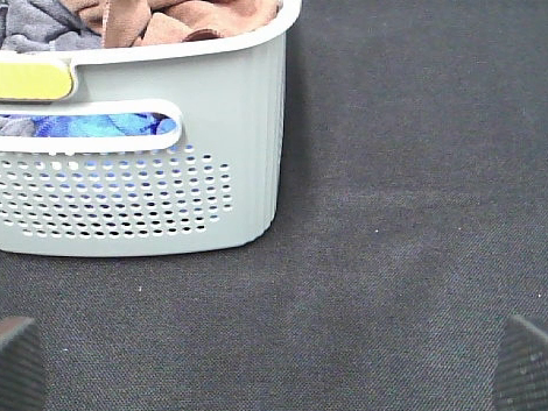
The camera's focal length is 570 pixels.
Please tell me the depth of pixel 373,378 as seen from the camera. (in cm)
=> 37.5 cm.
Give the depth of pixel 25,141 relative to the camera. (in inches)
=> 13.2 in.
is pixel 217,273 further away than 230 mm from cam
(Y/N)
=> Y.
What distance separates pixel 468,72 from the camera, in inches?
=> 23.3 in.
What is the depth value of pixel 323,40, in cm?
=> 63.0 cm.
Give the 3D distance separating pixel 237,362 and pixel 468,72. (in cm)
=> 38.8 cm.
